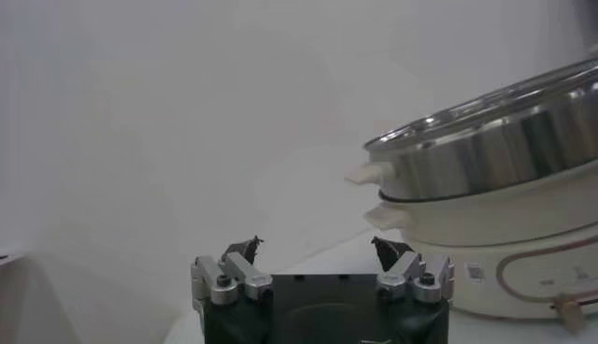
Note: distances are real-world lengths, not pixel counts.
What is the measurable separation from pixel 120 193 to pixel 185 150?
153 millimetres

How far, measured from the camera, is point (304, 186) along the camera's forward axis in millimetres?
707

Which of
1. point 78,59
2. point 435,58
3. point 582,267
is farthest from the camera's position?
point 435,58

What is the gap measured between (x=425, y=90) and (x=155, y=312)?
804 mm

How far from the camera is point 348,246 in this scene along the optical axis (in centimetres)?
70.4

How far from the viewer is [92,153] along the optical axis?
600mm

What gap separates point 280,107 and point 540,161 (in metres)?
0.512

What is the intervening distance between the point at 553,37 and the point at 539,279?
2.823 ft

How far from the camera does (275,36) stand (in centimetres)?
66.2

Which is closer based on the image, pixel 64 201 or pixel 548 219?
pixel 548 219

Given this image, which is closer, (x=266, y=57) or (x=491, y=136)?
(x=491, y=136)

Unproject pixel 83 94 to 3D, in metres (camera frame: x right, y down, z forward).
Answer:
(-0.419, -0.151, 0.587)

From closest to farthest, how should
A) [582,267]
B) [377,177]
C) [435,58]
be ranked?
[582,267] → [377,177] → [435,58]

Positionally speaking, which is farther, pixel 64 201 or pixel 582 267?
pixel 64 201

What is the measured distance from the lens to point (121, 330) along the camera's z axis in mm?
640

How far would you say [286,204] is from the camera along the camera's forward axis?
0.701 m

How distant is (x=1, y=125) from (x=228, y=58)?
1.435 ft

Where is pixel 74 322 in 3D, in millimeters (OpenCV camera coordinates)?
(-461, 304, 619)

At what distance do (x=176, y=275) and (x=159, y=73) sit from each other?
1.382 ft

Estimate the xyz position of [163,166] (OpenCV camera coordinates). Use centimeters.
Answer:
(-28.2, -1.3, 63.2)

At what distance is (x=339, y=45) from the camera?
701 mm

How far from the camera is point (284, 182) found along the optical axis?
0.696 meters

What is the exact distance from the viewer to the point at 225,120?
0.653 metres
